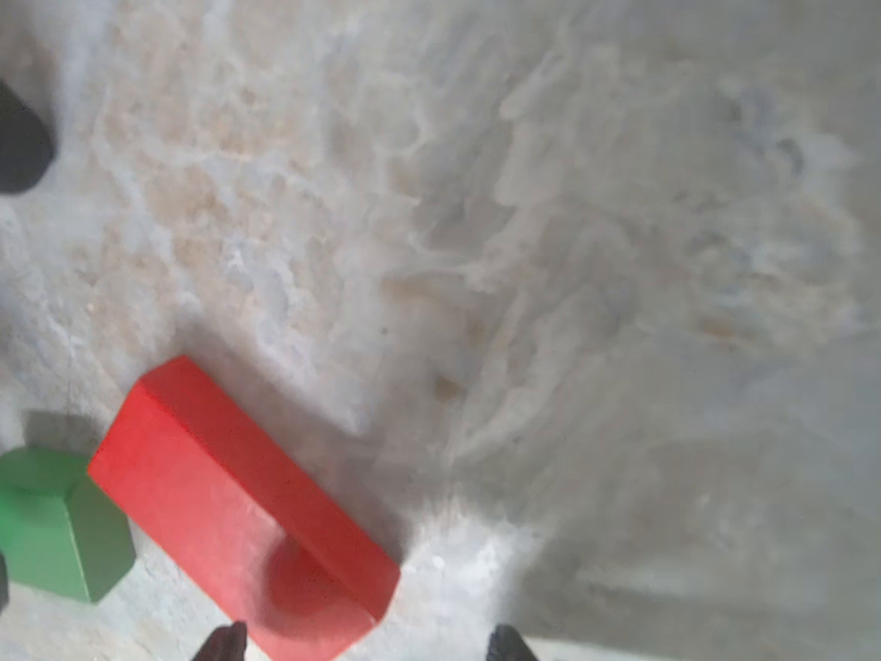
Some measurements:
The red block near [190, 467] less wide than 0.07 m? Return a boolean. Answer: True
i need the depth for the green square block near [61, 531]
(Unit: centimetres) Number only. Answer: 11.8
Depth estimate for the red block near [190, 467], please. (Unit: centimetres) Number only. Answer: 9.8
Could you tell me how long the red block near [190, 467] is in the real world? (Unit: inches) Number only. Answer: 2.4
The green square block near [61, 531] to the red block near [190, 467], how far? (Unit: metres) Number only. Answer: 0.045
